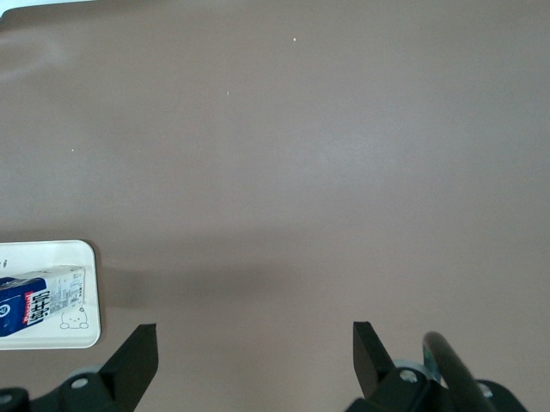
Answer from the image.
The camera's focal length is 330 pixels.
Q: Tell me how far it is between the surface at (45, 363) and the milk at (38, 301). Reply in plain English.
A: That's roughly 23.9 centimeters.
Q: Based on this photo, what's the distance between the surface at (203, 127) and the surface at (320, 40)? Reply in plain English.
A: Best guess: 26.7 centimeters.
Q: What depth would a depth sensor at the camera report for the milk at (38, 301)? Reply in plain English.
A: The depth is 53.6 centimeters.
